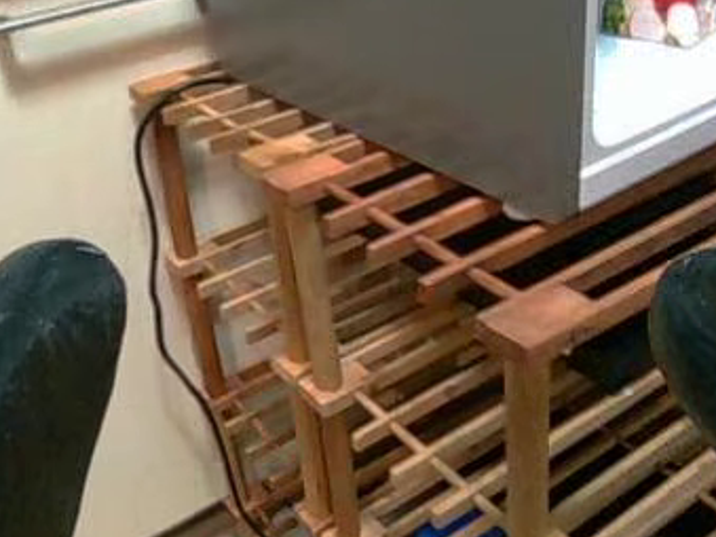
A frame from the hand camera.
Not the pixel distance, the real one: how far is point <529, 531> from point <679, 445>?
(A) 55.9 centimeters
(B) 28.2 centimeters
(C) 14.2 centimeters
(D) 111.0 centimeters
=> (C) 14.2 centimeters
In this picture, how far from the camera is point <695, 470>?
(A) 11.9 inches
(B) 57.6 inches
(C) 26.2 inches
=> (C) 26.2 inches
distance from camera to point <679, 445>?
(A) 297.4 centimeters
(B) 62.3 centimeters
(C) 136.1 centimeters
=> (B) 62.3 centimeters
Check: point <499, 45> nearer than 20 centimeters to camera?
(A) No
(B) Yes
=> (A) No
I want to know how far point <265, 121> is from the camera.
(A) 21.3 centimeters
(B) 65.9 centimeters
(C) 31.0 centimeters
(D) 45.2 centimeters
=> (B) 65.9 centimeters
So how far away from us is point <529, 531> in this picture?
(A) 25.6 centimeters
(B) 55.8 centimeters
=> (B) 55.8 centimeters
